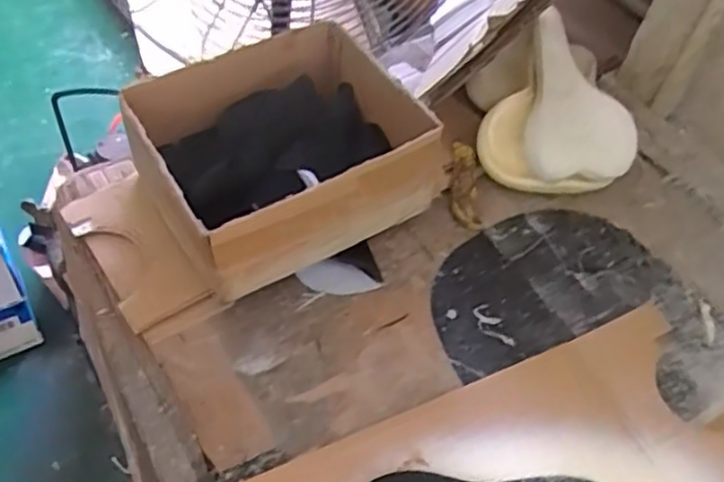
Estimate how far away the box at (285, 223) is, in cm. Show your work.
Edges: (165, 223), (423, 103)
Real size ~ 37.1 cm
Size in the image = sqrt((423 - 165)**2 + (223 - 103)**2) = 285 px
Focal length ~ 690 px
Depth = focal length * real size / size in the image = 690 * 37.1 / 285 = 89.8 cm
